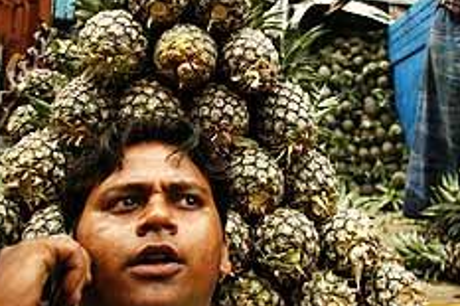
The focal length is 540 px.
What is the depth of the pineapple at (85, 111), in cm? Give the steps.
Edge pixels: (102, 87), (60, 136)
Physical size ≈ 22.5 cm
Size in the image = √((102 - 60)² + (136 - 87)²) = 65 px
Distance from the camera = focal length · physical size / size in the image = 540 · 22.5 / 65 = 186.9 cm
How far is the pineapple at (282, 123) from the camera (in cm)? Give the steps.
Edge pixels: (280, 81), (280, 156)
Physical size ≈ 27.4 cm
Size in the image = 156 - 81 = 75 px
Distance from the camera = focal length · physical size / size in the image = 540 · 27.4 / 75 = 197.3 cm
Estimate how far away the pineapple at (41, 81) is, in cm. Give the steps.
Edge pixels: (18, 81), (63, 85)
Physical size ≈ 20.5 cm
Size in the image = √((63 - 18)² + (85 - 81)²) = 45 px
Distance from the camera = focal length · physical size / size in the image = 540 · 20.5 / 45 = 246.0 cm
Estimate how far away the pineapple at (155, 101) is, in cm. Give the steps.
Edge pixels: (116, 113), (184, 113)
Physical size ≈ 23.7 cm
Size in the image = 184 - 116 = 68 px
Distance from the camera = focal length · physical size / size in the image = 540 · 23.7 / 68 = 188.2 cm
